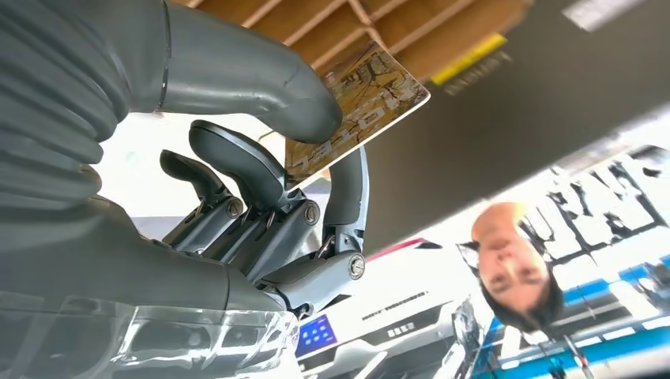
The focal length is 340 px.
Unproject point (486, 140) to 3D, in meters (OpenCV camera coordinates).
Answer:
(0.126, -0.044, 0.280)

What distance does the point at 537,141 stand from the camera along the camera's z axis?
25.9 centimetres

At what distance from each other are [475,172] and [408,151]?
0.07 metres

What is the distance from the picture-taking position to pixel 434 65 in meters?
0.25

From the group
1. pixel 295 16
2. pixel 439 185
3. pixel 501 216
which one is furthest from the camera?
pixel 501 216

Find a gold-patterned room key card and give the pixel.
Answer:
(356,103)

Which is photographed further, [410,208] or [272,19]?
[410,208]

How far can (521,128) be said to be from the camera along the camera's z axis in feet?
0.88

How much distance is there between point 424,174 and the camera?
30.4 centimetres

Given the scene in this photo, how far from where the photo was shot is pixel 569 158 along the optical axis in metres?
0.24

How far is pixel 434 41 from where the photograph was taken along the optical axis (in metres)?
0.24

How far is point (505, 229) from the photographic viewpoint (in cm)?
77.9

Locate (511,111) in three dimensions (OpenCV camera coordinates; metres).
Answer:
(0.145, -0.067, 0.276)

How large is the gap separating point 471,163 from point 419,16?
12.4 centimetres

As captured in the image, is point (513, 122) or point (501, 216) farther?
point (501, 216)

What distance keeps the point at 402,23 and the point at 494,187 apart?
141 mm

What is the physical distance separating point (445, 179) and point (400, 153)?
0.179ft

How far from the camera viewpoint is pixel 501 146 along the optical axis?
0.27 meters
